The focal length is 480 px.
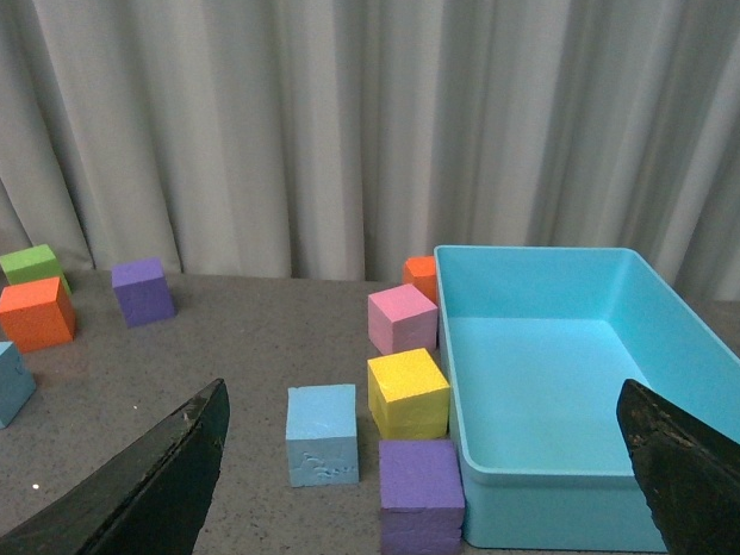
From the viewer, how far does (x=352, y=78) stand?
0.586 metres

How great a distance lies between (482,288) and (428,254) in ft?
0.416

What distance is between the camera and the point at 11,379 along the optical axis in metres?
0.471

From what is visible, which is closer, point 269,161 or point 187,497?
point 187,497

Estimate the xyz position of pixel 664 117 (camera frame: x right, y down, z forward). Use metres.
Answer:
(0.373, -0.203, 0.595)

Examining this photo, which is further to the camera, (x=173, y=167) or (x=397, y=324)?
(x=173, y=167)

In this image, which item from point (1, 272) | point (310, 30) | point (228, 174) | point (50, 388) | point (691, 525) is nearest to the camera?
point (691, 525)

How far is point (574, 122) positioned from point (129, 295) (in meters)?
0.618

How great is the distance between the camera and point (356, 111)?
609mm

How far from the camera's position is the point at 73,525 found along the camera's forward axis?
0.201 ft

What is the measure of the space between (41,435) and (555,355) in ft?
1.786

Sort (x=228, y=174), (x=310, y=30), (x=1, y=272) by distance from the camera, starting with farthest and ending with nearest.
(x=1, y=272), (x=228, y=174), (x=310, y=30)

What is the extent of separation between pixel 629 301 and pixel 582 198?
18.5 cm

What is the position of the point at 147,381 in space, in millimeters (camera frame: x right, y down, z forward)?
(-244, 115, 519)

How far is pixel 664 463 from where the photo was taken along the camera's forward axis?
0.084 meters

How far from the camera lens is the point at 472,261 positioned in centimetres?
58.6

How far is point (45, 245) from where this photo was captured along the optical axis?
67.7 centimetres

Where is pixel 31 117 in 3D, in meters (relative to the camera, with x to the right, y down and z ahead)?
(-0.444, -0.211, 0.626)

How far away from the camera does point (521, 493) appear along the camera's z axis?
308mm

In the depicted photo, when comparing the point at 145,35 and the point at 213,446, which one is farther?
the point at 145,35

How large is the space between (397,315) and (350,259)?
203 millimetres

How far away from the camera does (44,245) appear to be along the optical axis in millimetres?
676

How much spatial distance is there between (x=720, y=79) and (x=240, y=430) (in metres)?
0.663
